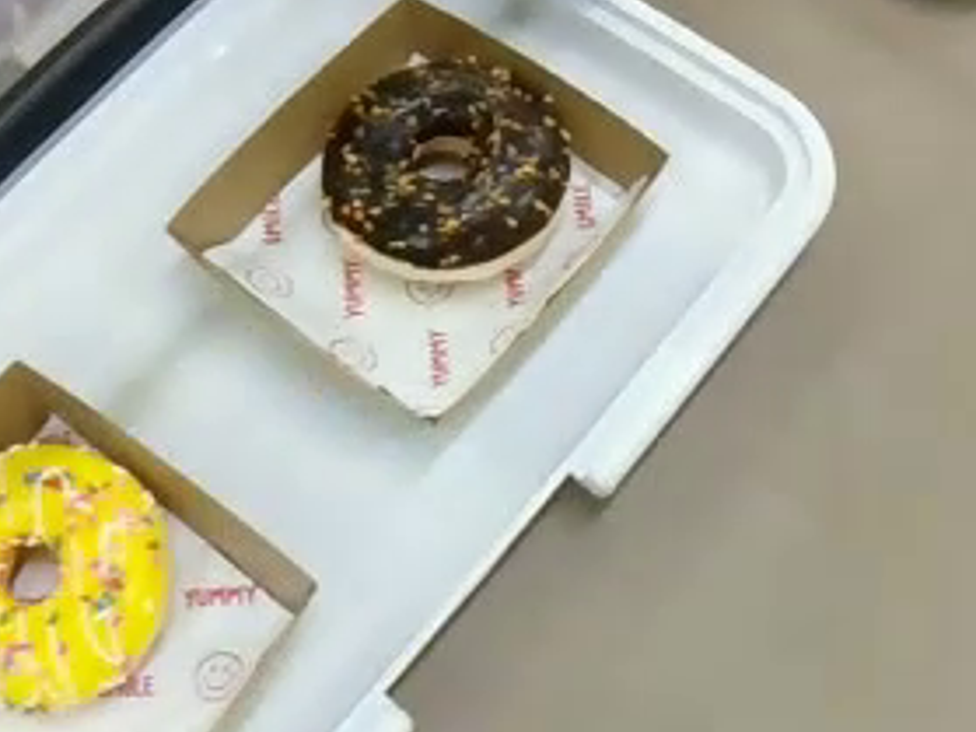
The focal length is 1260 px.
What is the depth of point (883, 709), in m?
0.414
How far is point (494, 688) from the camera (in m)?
0.428
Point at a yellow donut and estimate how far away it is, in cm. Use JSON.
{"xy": [54, 649], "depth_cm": 40.6}
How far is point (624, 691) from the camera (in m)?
0.424
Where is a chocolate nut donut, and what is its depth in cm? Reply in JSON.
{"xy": [453, 155], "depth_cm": 47.3}
